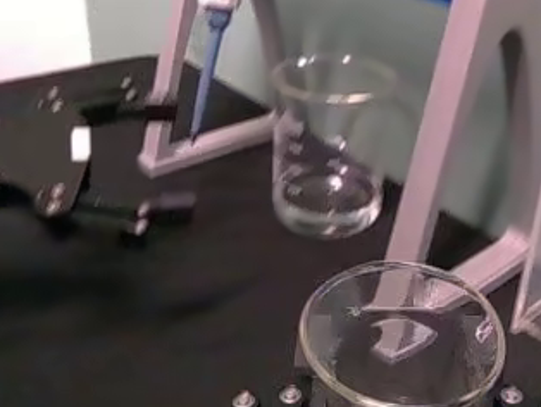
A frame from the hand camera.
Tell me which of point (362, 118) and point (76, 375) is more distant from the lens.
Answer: point (362, 118)
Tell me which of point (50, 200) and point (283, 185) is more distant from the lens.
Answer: point (283, 185)
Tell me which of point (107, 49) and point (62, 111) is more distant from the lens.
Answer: point (107, 49)
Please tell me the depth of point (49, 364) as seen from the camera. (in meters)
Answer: 0.417
